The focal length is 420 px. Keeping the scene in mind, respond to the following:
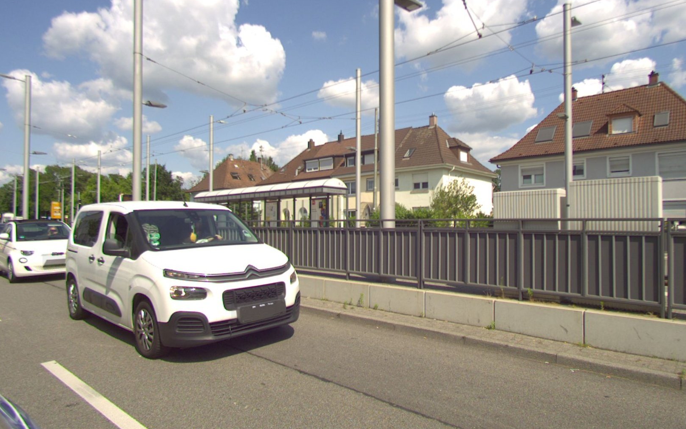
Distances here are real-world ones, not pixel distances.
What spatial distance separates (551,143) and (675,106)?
293 inches

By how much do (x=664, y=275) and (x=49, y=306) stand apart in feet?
30.1

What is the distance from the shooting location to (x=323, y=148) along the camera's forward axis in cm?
5089

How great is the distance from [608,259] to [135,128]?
13.1m

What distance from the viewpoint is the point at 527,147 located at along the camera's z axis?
1220 inches

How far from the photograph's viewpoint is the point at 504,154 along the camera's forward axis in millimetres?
31636

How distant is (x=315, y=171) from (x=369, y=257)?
44107mm

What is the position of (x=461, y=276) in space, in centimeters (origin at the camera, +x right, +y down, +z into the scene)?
(155, 78, 547)

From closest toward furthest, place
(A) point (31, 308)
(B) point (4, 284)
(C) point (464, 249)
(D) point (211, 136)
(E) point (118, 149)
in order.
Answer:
(C) point (464, 249)
(A) point (31, 308)
(B) point (4, 284)
(E) point (118, 149)
(D) point (211, 136)

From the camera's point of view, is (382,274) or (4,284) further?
(4,284)

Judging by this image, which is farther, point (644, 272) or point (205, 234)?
point (205, 234)

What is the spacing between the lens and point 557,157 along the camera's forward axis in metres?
28.3

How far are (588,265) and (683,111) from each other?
28931 mm

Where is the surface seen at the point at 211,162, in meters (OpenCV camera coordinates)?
(-9.34, -3.60, 30.68)

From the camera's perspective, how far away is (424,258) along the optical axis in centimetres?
588

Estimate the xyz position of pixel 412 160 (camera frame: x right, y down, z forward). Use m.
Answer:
(6.26, -4.73, 38.08)

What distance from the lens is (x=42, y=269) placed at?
35.2ft

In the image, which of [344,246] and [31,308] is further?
[31,308]

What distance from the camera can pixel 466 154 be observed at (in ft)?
130

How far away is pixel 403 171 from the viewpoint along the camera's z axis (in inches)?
1463

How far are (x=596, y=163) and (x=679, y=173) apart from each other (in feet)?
14.4

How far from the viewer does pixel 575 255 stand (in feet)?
15.1

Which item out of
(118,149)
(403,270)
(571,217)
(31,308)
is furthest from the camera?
(118,149)
